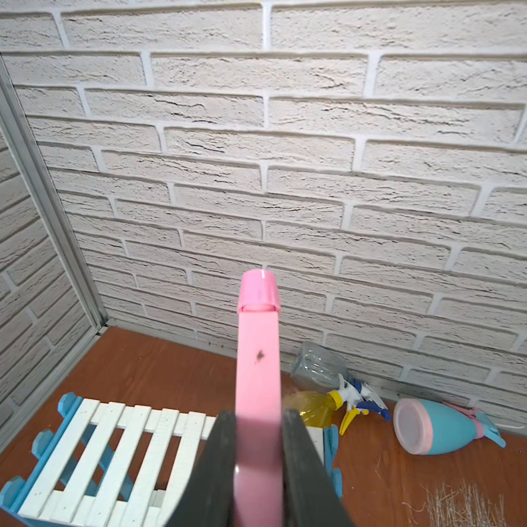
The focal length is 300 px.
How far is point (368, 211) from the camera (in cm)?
46.3
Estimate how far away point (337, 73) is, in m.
0.38
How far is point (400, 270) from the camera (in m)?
0.50
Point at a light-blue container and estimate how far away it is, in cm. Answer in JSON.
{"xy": [435, 427], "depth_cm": 51.2}
